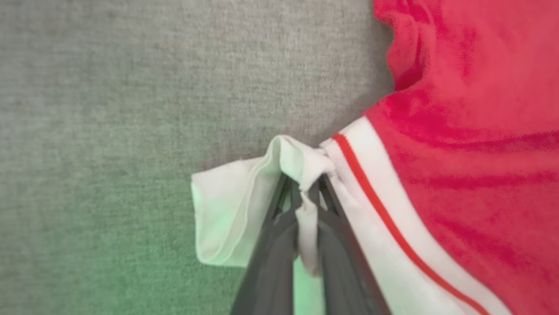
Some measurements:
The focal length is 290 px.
closest to lens, the spot at <180, 164> or the spot at <539, 47> = The spot at <180, 164>
estimated depth of the spot at <127, 156> = 0.099 meters
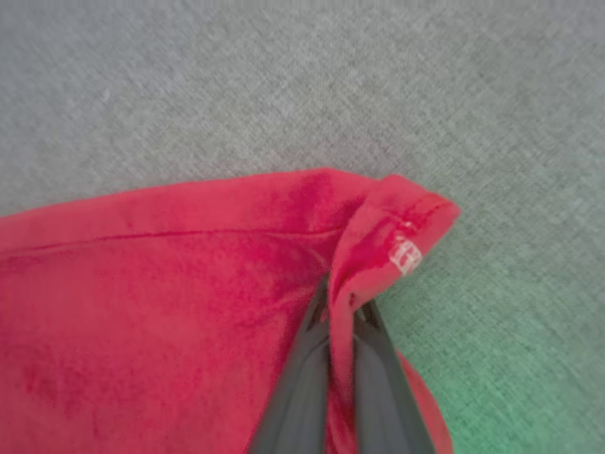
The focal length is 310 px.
estimated depth of the spot at <225, 23> = 0.098 meters
